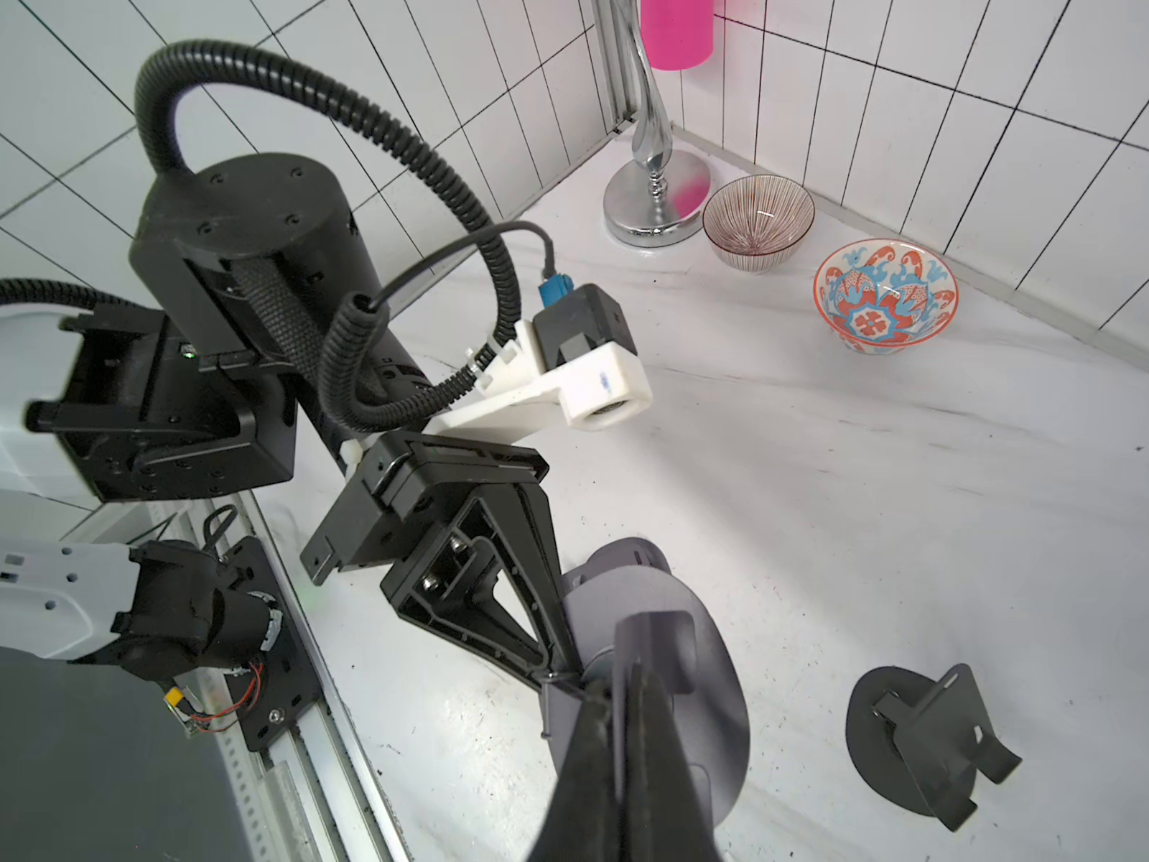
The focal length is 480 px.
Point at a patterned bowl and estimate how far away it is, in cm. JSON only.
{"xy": [885, 292], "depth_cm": 49.6}
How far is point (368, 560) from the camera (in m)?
0.185
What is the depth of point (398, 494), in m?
0.174
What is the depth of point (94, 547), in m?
0.339
